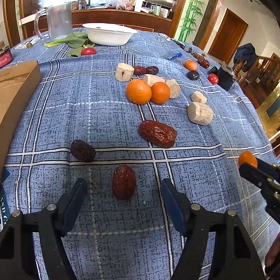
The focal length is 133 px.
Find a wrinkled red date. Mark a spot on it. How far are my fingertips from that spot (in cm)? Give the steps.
Where the fingertips would meet: pixel (123, 179), depth ≈ 13.1 cm
Wrinkled red date: pixel (123, 182), depth ≈ 11.2 cm
Forward = object depth - fingertip depth = 11.2 - 13.1 = -1.9 cm
Right of the fingertips ≈ 0.0 cm
Down from the fingertips ≈ -0.2 cm
Total distance = √(forward² + right² + down²) = √((-1.9)² + 0.0² + (-0.2)²) = 1.9 cm
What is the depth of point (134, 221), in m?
0.110
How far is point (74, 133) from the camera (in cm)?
14.6
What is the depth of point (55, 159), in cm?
12.8
